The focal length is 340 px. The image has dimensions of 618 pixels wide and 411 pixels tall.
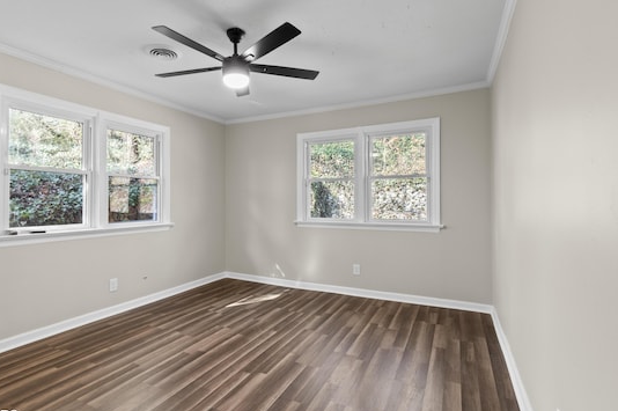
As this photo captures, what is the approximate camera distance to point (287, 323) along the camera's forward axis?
3640 mm

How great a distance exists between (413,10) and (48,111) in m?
3.42

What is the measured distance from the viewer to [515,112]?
239 centimetres

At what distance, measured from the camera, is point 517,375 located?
2.44m

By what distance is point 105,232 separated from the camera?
144 inches

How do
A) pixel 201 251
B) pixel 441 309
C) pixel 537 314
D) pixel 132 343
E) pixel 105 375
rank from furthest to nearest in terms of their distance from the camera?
1. pixel 201 251
2. pixel 441 309
3. pixel 132 343
4. pixel 105 375
5. pixel 537 314

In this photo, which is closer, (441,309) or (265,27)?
(265,27)

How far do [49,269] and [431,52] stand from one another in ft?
13.5

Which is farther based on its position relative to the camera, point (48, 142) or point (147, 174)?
point (147, 174)

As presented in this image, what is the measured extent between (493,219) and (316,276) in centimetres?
235

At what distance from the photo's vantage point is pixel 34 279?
3.02 metres

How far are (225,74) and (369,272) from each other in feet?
10.3

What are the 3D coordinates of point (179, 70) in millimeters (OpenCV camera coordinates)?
(-1340, -1403, 3381)

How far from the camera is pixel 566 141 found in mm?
1371

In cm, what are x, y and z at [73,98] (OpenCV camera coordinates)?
(-244, -110, 331)

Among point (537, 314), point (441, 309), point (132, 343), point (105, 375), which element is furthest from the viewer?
point (441, 309)

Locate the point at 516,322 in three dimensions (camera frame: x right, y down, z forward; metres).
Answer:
(1.43, 0.80, 2.51)

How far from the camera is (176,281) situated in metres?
4.63

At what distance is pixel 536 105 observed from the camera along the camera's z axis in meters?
1.81

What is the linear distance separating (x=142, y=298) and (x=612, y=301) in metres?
4.33

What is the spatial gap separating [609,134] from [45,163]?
13.3ft

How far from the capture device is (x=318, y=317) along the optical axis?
383cm

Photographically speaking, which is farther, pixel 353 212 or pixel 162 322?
pixel 353 212
